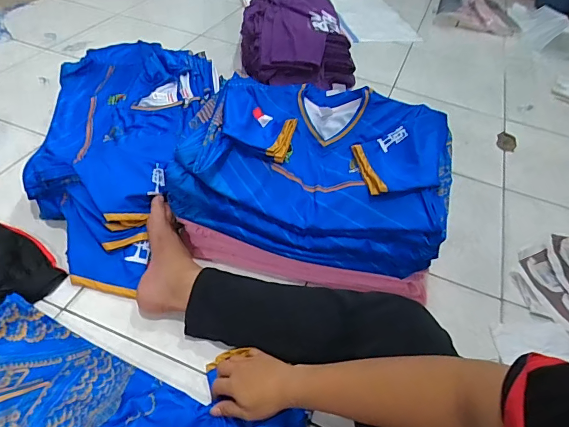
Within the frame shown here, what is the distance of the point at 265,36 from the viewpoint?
1.329 m

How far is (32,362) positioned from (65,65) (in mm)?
889

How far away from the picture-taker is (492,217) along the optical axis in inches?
42.41

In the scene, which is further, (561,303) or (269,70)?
(269,70)

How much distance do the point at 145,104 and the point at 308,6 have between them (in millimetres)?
997

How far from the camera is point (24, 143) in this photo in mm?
1135

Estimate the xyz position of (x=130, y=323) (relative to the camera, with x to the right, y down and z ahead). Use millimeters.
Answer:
(-289, 206, 759)

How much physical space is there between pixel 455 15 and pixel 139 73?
5.257 feet

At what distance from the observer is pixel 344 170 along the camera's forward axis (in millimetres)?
811

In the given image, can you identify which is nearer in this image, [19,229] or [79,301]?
[79,301]

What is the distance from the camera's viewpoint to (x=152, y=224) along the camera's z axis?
820 mm

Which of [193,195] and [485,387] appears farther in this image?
[193,195]

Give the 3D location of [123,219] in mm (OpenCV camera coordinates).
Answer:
(-330, 13, 828)

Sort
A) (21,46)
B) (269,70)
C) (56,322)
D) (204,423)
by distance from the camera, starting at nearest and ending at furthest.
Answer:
(204,423) → (56,322) → (269,70) → (21,46)

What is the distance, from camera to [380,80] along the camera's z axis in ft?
5.148

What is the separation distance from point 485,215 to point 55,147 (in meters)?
1.086

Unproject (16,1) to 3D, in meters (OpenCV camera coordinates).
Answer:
(-1.259, -0.995, 1.903)

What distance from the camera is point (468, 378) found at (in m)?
0.426

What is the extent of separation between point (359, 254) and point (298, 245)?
0.389ft

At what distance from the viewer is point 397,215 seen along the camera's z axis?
71.3 centimetres

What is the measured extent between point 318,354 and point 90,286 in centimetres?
47.3

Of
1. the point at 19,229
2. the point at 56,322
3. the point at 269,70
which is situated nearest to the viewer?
the point at 56,322

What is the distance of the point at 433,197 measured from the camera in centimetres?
70.1
